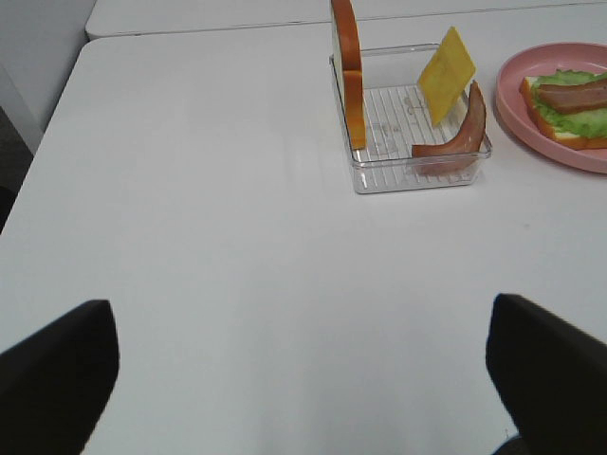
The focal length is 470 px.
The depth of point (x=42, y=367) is 0.088 m.
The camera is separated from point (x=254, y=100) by 0.583 m.
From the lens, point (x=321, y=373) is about 0.359 m away.
